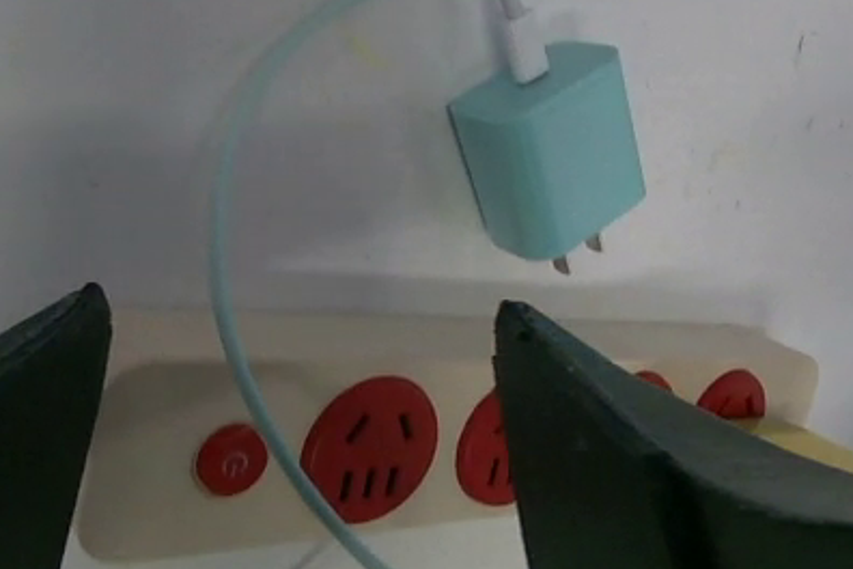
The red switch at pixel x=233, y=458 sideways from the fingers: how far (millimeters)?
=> Roughly 15 mm to the left for the red switch at pixel x=233, y=458.
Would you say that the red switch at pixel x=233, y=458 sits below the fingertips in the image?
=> Yes.
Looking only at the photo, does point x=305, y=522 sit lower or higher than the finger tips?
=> Point x=305, y=522 is lower in the photo.
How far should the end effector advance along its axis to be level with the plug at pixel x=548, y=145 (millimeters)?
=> About 62 mm along the axis.
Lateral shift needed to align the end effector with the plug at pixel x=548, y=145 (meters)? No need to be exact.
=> My estimate is 0.06 m to the right.
